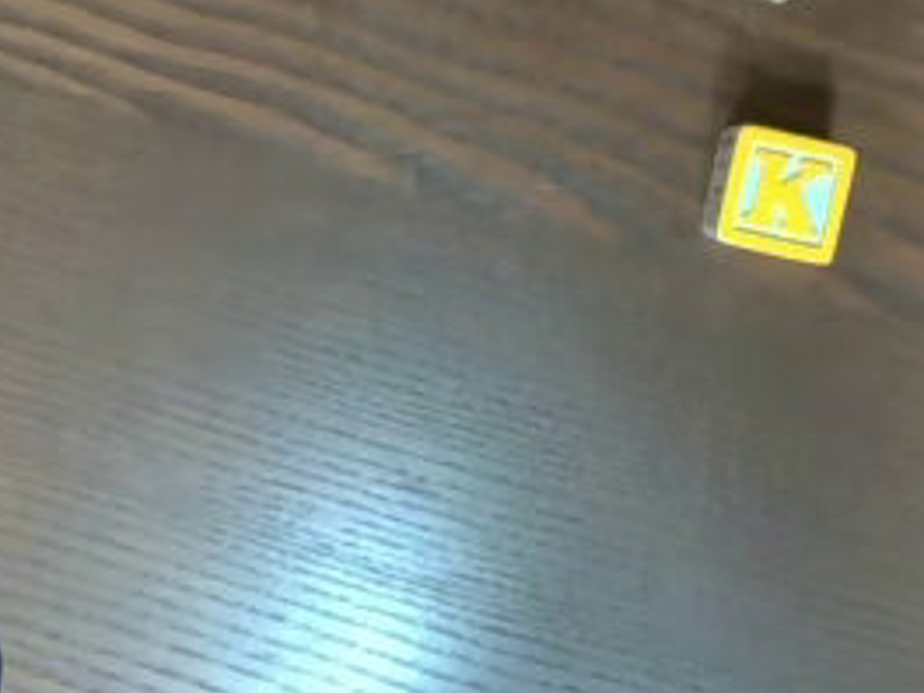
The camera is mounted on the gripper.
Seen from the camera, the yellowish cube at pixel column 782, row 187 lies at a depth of 29 cm.
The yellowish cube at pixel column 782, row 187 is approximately 3 cm in width.
